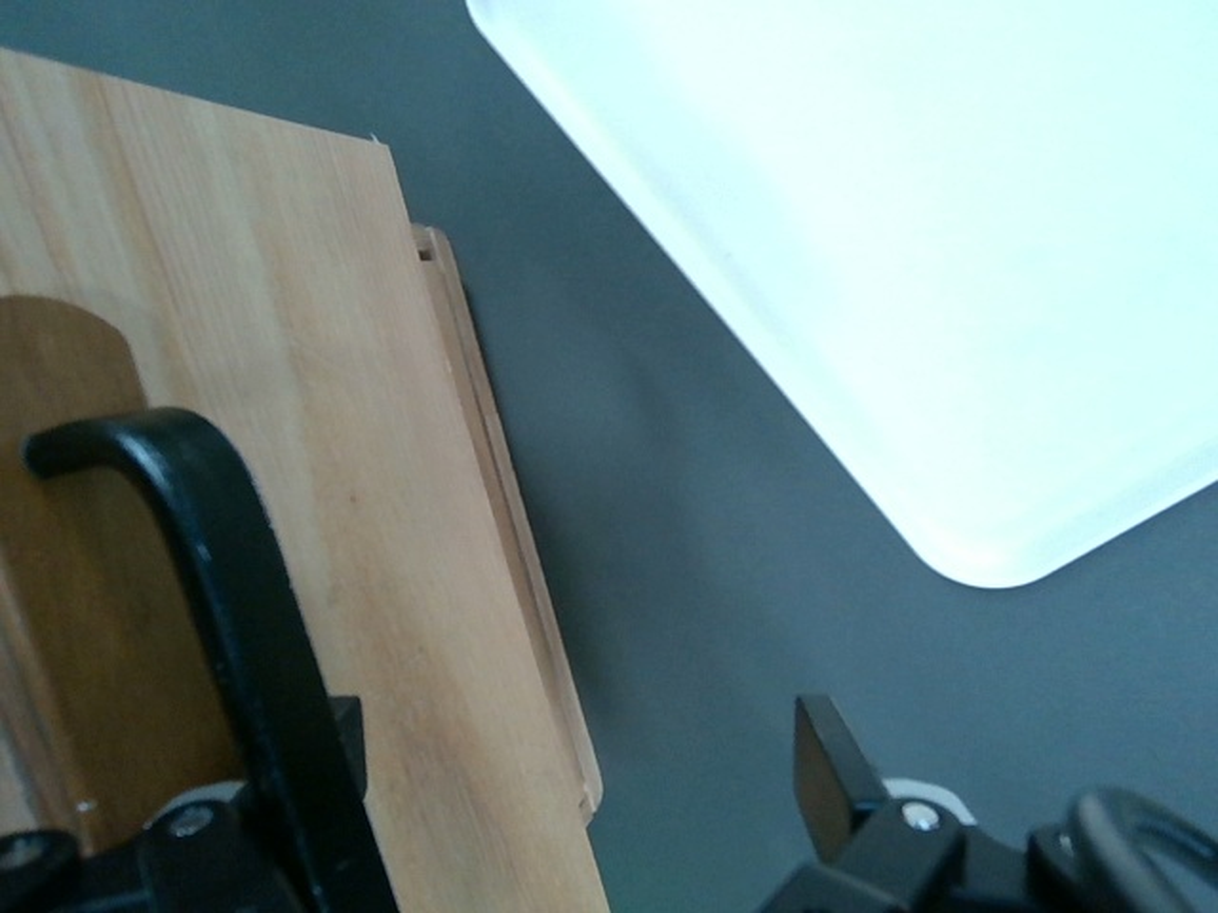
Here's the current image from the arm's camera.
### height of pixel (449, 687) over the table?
19.7cm

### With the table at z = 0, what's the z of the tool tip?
21.1cm

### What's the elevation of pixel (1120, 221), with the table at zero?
0.0cm

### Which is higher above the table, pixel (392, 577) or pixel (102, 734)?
Pixel (102, 734)

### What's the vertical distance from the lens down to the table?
33.0cm

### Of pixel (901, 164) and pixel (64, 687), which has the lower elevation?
Pixel (901, 164)

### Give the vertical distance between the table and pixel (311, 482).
21.8cm

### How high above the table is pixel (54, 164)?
24.9cm

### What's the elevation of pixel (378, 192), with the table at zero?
16.5cm

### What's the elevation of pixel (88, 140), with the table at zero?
24.1cm

